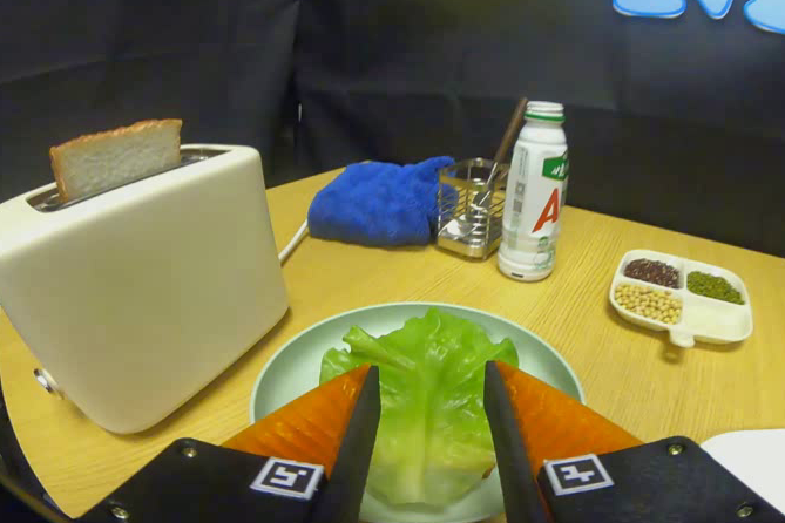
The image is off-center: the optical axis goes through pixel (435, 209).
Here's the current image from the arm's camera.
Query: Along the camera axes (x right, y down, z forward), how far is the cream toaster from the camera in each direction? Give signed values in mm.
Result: (-162, 49, 158)
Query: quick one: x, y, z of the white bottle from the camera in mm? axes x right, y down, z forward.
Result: (95, -16, 356)
